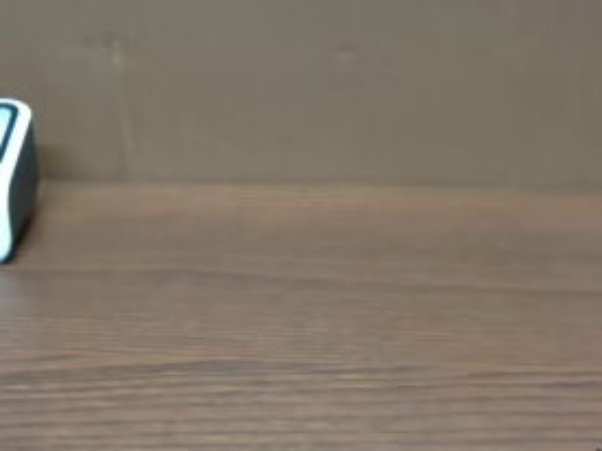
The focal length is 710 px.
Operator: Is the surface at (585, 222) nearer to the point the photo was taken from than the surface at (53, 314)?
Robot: no
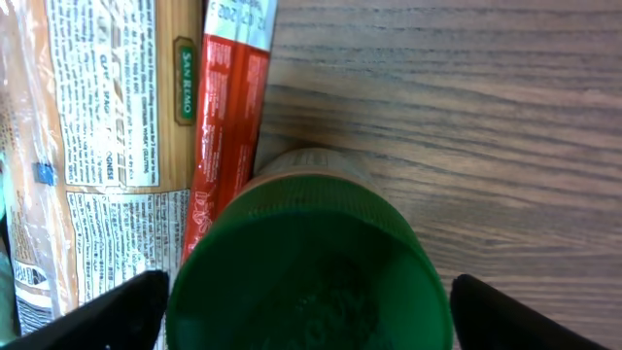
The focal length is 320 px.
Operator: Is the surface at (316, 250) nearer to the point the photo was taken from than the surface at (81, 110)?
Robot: yes
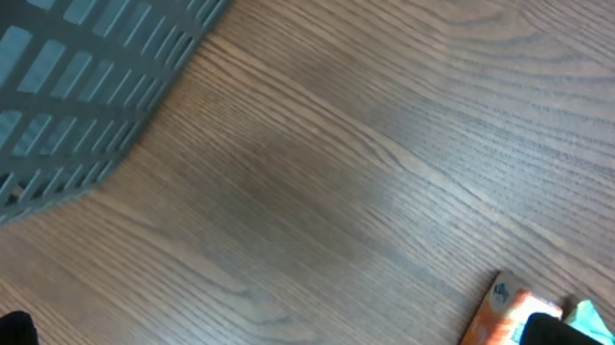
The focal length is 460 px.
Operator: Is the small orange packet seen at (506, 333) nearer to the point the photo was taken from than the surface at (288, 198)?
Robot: yes
